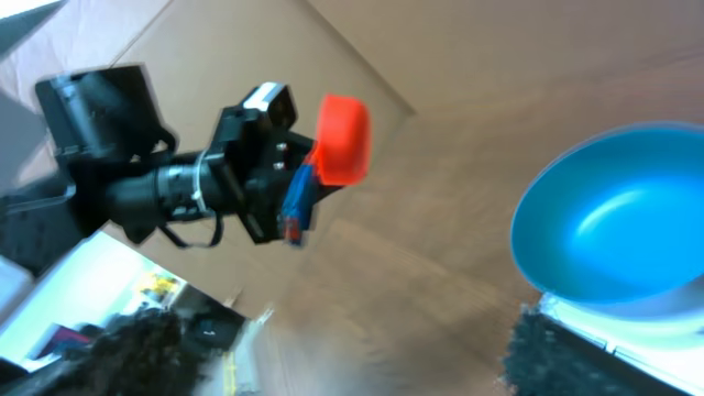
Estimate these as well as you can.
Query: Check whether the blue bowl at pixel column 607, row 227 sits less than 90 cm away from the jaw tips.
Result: yes
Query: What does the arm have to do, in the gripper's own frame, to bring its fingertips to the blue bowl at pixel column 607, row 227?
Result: 24.7 cm right, 9.6 cm down, 22.6 cm forward
